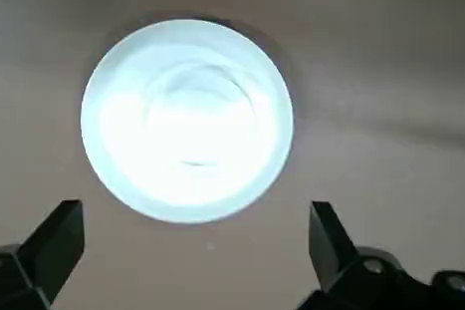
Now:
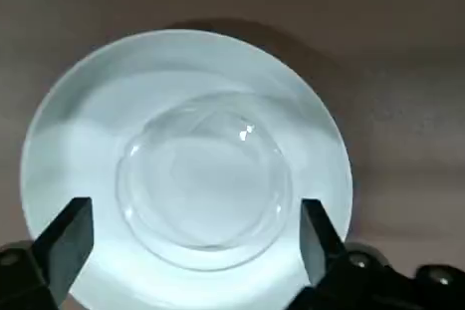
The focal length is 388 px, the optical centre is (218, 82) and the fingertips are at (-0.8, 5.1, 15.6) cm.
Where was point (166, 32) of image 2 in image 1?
[186, 21]
